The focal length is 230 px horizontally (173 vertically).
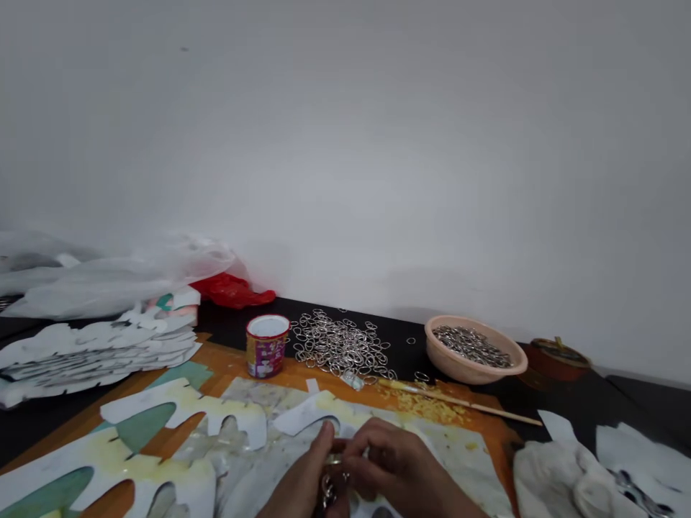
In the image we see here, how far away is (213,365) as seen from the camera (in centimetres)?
41.4

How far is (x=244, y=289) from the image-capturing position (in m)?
0.618

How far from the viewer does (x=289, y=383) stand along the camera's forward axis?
401mm

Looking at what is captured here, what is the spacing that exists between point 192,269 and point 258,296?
0.192 meters

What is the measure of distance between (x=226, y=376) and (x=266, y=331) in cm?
13.9

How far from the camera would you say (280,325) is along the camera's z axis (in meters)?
0.397

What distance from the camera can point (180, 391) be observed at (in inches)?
13.81

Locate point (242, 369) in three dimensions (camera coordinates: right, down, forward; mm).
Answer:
(-192, 272, 414)

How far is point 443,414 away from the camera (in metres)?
0.389

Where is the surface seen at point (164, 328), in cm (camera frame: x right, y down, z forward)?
(-36.7, 18.6, 44.4)

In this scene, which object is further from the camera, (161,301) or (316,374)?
(161,301)

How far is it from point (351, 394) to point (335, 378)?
45mm

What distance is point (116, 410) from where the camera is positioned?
31.0cm

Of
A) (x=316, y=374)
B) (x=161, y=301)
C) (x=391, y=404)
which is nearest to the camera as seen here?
(x=391, y=404)

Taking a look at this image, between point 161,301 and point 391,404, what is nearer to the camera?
point 391,404

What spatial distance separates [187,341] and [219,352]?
0.247 feet

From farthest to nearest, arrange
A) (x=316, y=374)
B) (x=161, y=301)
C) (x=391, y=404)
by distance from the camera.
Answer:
1. (x=161, y=301)
2. (x=316, y=374)
3. (x=391, y=404)

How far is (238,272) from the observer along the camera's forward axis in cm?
67.6

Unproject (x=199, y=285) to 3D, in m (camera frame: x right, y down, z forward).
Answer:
(-0.368, 0.088, 0.554)

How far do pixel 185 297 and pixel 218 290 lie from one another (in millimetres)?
72

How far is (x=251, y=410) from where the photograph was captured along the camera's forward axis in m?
0.342

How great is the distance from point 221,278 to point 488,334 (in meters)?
0.677
